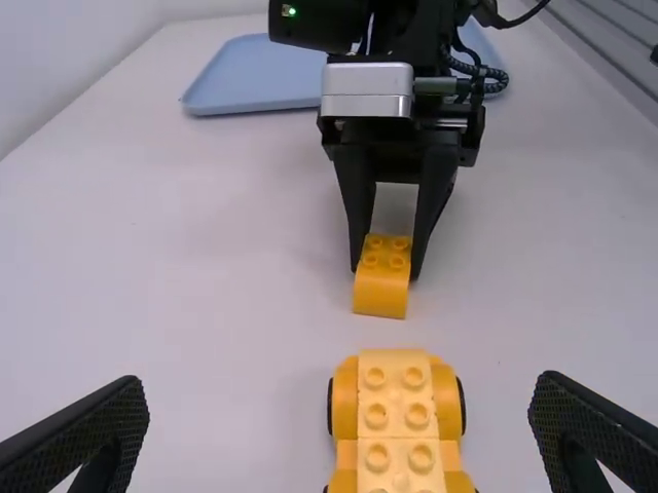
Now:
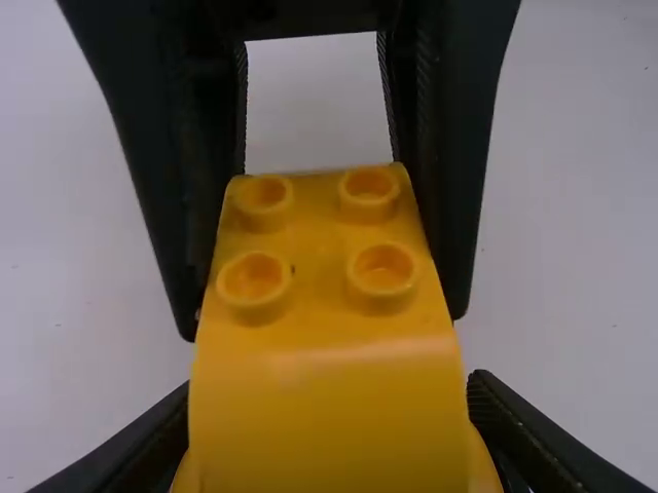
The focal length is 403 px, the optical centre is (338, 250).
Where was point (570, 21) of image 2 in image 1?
[568, 168]
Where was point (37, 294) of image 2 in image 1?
[220, 382]
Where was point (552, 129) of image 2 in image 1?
[550, 268]
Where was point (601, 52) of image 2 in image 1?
[591, 199]
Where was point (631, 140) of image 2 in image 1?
[606, 278]
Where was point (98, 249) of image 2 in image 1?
[252, 352]
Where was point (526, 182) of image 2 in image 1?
[529, 311]
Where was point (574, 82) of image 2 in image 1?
[568, 226]
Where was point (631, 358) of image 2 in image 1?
hidden
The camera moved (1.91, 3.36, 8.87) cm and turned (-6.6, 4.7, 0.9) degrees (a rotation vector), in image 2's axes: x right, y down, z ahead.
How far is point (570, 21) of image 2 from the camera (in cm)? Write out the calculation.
Match in image 1: (568, 168)
Lens distortion: small
Corrected for the turn = (568, 168) rotated by (6.6, -4.7, -0.9) degrees = (531, 120)
Disparity in y = 120 - 21 = 99 px
Pixels from centre = 120 - 250 = -130 px
Depth = (focal length * move down - pixels from centre * move ahead) / disparity = (403 * 3.36 - (-130) * 8.87) / 99 = (1354.08 - (-1153.1)) / 99 = 2507.18 / 99 = 25.3 cm
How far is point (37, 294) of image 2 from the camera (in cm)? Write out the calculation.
Match in image 1: (220, 382)
Lens distortion: small
Corrected for the turn = (220, 382) rotated by (6.6, -4.7, -0.9) degrees = (189, 337)
Disparity in x = 189 - 37 = 152 px
Pixels from centre = 189 - 338 = -149 px
Depth = (focal length * move right - pixels from centre * move ahead) / disparity = (403 * 1.91 - (-149) * 8.87) / 152 = (769.73 - (-1321.63)) / 152 = 2091.36 / 152 = 13.8 cm
